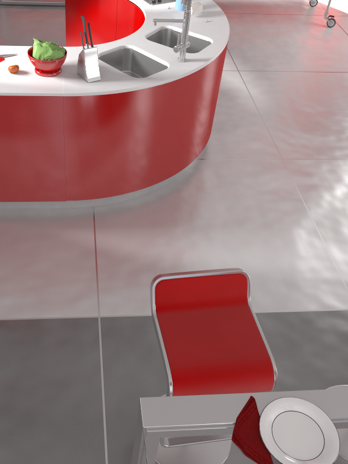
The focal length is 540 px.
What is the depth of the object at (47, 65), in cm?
315.8
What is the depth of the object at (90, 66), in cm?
311.1
